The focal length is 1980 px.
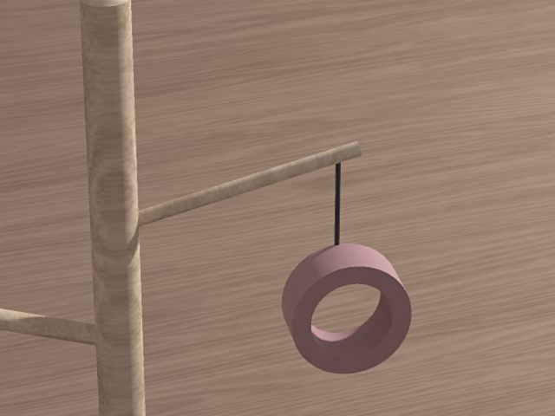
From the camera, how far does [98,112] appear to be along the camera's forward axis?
0.709 meters

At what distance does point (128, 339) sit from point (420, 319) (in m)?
0.494

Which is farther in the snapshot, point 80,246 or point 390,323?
point 80,246

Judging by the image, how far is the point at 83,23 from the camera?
697 millimetres

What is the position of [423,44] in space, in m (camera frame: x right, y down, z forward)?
(0.120, -0.135, 1.630)

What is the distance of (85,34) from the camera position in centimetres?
69.8

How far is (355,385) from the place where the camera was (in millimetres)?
1155

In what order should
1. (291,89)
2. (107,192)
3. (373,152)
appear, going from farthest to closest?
(291,89)
(373,152)
(107,192)

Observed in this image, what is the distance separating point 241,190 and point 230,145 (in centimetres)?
71.6

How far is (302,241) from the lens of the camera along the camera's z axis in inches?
51.85

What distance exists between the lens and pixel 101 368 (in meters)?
0.760

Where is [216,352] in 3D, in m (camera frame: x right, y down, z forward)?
(-0.037, 0.087, 1.188)

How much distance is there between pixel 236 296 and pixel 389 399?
152 mm

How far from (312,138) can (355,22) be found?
0.787ft

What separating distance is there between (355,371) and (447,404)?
381mm

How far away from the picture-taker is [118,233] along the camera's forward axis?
0.731 metres

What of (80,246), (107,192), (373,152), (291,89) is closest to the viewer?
(107,192)

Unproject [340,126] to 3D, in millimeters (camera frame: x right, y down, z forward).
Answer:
(47, -61, 1482)

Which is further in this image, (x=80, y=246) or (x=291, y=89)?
(x=291, y=89)

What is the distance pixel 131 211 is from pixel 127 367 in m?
0.066

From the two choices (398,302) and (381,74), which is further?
(381,74)

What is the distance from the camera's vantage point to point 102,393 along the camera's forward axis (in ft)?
2.510

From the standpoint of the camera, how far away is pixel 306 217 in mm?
1348
